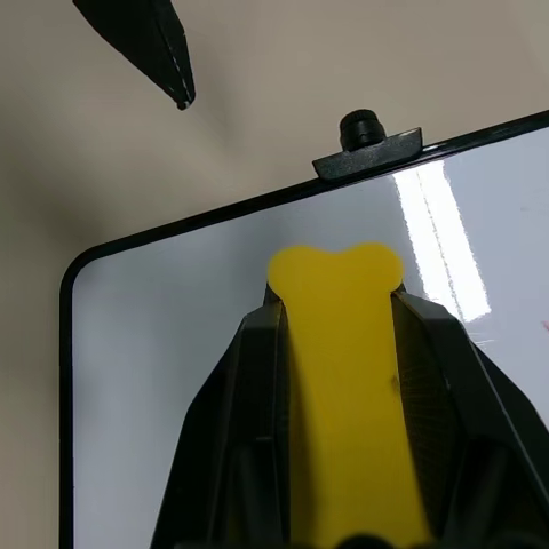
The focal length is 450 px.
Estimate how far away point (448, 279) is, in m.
0.126
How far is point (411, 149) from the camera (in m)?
0.134
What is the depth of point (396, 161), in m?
0.135
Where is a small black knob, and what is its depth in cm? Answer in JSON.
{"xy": [361, 130], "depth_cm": 13.8}
